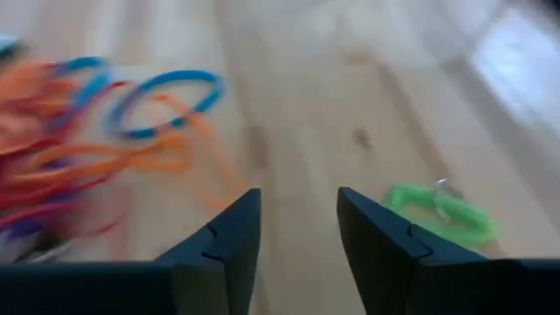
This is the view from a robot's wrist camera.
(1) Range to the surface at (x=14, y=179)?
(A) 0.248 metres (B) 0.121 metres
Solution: (B) 0.121 metres
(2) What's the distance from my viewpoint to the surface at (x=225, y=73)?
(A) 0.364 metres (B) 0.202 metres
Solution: (B) 0.202 metres
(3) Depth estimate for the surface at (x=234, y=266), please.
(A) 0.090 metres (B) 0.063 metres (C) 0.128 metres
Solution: (B) 0.063 metres
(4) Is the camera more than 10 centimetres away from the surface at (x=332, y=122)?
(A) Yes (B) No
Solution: (A) Yes
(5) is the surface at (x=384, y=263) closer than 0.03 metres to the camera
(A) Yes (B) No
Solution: (B) No
